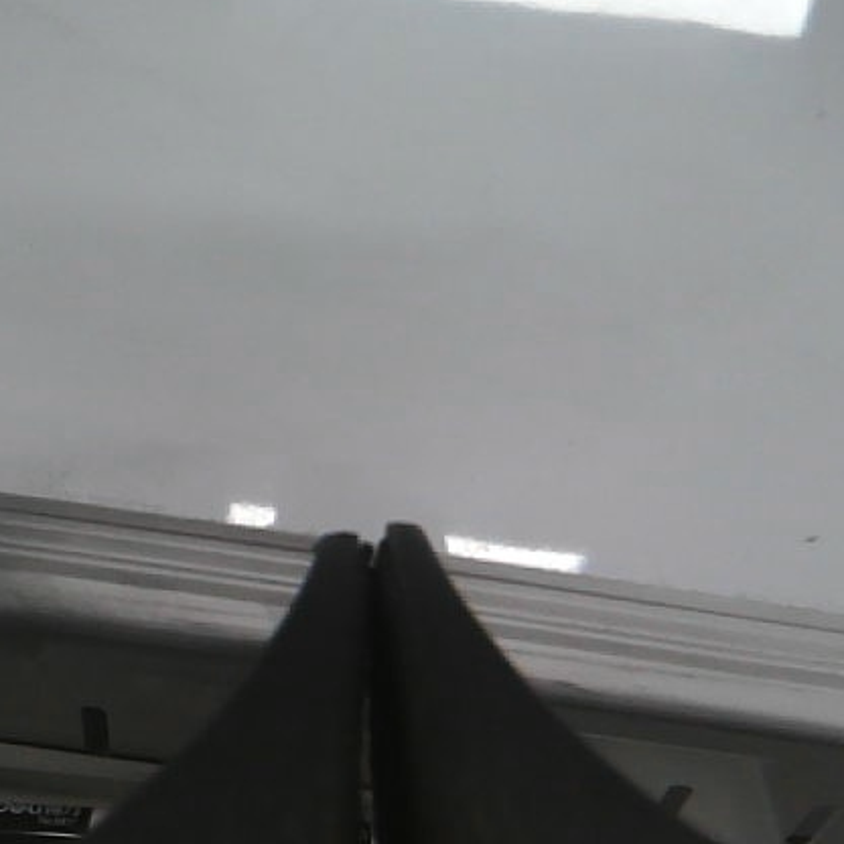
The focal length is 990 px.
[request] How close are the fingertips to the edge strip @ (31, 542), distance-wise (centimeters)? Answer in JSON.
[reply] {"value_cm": 7.5}
